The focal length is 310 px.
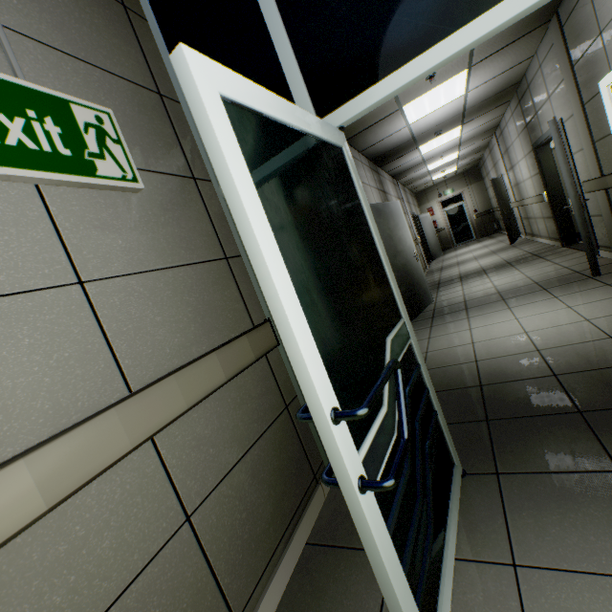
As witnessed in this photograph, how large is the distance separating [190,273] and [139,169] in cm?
54

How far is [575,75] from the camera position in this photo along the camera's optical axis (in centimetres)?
386

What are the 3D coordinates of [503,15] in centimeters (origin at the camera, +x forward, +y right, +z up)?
(117, 75, 111)

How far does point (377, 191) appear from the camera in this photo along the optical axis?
266 inches

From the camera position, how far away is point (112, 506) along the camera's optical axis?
38.9 inches

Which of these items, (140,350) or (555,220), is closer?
(140,350)

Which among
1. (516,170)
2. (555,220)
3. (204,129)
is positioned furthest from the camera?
(516,170)

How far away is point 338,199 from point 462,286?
5877mm

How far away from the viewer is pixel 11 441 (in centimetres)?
84

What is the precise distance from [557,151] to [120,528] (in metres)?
5.33

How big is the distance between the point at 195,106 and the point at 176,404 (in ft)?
3.37

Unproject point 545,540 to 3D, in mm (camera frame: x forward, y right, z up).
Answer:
(1250, 979, -959)

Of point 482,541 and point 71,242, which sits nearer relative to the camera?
point 71,242

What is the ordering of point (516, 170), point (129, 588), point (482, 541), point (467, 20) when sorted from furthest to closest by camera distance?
point (516, 170), point (482, 541), point (467, 20), point (129, 588)

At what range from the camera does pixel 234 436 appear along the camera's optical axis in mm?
1490

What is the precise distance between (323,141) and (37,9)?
1.27m

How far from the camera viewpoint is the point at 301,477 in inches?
72.1

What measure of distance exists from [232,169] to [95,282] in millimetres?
749

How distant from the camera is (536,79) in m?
5.02

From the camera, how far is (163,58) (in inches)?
71.6

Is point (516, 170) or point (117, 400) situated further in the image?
point (516, 170)

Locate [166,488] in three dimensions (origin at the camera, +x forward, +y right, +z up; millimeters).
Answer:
(1149, -523, -684)

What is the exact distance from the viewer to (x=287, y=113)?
110 centimetres
